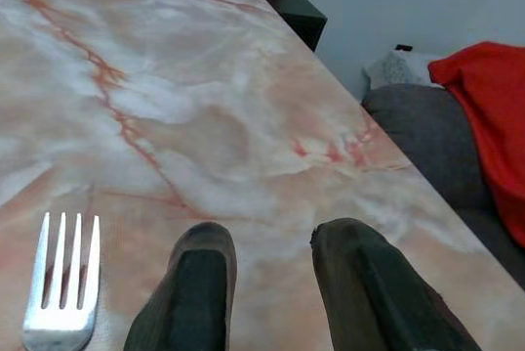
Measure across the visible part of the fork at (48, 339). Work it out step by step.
Physical size ≈ 2.2 cm
Edge pixels: (22, 334), (85, 346)
Size in pixels = sqrt((85 - 22)^2 + (346 - 334)^2) = 64 px
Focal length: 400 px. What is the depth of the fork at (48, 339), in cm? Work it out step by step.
Distance = focal length * physical size / size in pixels = 400 * 2.2 / 64 = 13.8 cm
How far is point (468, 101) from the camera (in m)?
0.78
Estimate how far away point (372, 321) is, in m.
0.07
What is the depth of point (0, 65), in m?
0.24
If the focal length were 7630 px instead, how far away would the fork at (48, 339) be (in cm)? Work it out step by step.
Distance = focal length * physical size / size in pixels = 7630 * 2.2 / 64 = 262.3 cm
